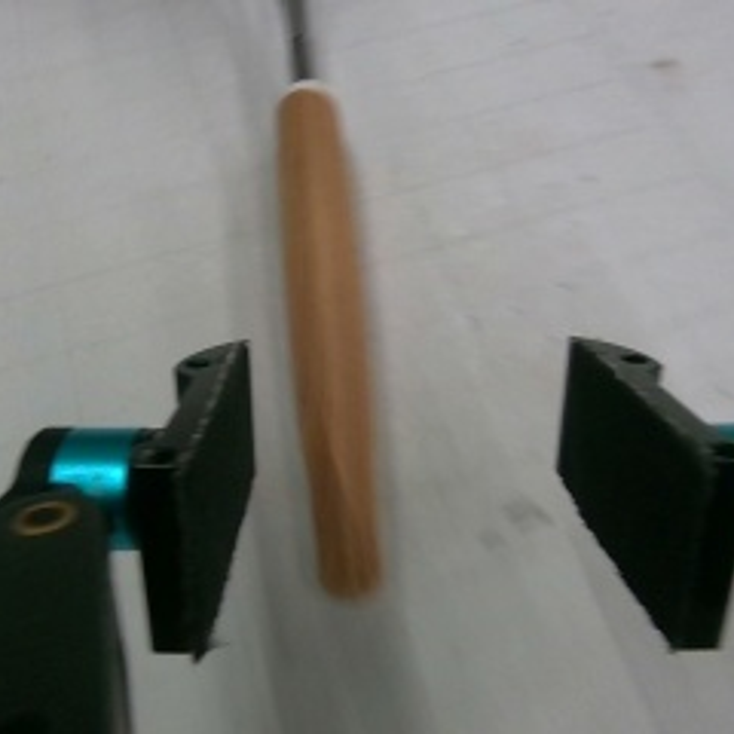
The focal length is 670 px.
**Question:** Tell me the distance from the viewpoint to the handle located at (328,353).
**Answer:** 13.8 centimeters

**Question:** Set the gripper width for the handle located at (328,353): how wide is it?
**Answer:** 1.6 centimeters

